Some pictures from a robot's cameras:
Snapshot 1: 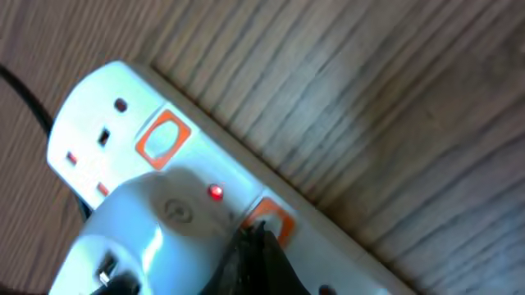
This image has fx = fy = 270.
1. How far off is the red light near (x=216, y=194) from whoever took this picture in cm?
10 cm.
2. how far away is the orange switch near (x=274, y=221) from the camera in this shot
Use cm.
10 cm.
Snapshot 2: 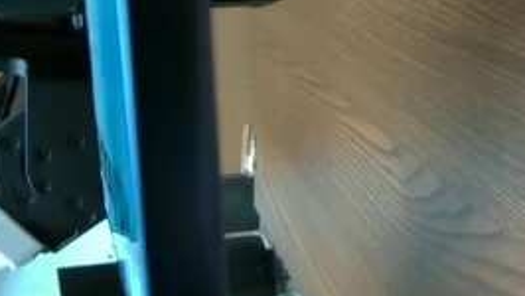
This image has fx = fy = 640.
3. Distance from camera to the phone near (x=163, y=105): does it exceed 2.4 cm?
Yes.
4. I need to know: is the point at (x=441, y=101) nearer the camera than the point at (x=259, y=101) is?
Yes.
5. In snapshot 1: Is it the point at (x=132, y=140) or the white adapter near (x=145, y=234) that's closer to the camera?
The white adapter near (x=145, y=234).
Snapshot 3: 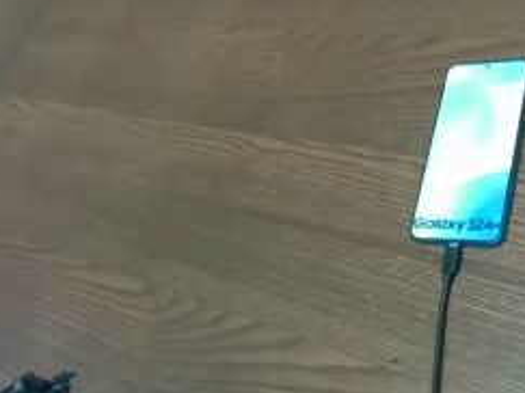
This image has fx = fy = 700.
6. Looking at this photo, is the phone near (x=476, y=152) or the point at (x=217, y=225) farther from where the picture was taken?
The point at (x=217, y=225).
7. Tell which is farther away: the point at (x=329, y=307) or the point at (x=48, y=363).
The point at (x=48, y=363).
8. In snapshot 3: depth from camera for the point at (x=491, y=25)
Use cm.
57 cm.
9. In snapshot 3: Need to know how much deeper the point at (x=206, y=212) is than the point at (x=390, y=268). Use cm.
15 cm.
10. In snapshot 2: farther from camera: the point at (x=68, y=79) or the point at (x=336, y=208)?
The point at (x=336, y=208).
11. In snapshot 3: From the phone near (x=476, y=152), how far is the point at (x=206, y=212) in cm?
27 cm.
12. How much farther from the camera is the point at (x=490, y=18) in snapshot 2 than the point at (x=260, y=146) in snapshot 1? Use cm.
22 cm.
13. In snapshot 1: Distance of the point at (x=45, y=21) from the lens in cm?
15 cm.
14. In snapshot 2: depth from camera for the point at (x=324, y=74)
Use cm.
59 cm.
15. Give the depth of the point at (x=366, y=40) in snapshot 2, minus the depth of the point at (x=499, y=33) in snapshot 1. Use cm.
41 cm.
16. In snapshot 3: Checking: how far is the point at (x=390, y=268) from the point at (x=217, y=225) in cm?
19 cm.
